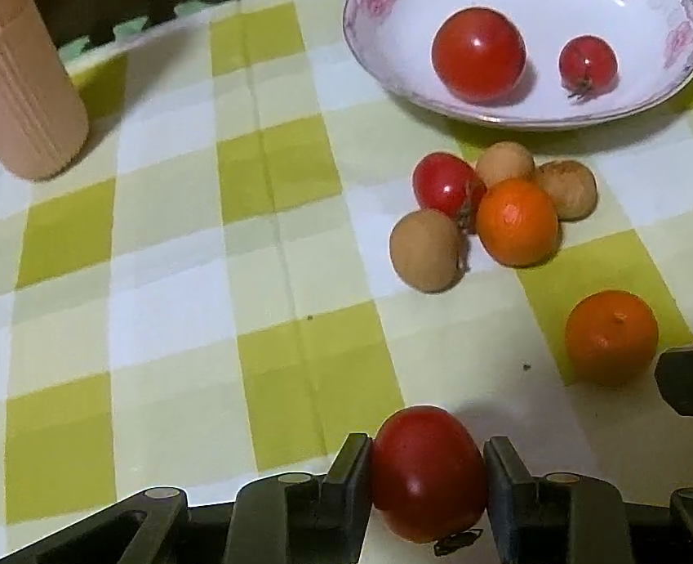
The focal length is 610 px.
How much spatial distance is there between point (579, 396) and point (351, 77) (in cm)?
20.5

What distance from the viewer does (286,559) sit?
78 mm

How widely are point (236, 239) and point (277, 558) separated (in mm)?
201

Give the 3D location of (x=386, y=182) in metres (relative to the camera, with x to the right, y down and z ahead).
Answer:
(0.017, -0.045, 0.272)

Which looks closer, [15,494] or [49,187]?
[15,494]

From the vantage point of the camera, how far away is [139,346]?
0.24 meters

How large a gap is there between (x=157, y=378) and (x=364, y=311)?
3.43 inches

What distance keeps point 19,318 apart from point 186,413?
109mm

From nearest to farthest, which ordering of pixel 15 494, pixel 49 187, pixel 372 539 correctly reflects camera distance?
pixel 372 539 < pixel 15 494 < pixel 49 187

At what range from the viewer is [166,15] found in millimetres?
394

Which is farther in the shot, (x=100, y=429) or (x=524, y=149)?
(x=524, y=149)

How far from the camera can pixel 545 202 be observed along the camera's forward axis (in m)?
0.22

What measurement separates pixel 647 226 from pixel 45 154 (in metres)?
0.30

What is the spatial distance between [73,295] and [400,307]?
5.98 inches

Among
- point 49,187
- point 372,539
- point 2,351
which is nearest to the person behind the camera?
point 372,539

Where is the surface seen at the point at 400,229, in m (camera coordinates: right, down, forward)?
(0.020, -0.020, 0.228)

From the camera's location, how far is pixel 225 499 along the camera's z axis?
203 mm

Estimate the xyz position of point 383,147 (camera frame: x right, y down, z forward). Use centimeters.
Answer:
(1.6, -6.4, 28.4)

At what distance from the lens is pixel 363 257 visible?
251 millimetres

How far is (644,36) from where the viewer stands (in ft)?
0.93

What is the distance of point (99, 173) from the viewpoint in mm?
309

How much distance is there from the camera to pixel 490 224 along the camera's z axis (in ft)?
0.73

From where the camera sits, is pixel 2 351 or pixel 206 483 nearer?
pixel 206 483
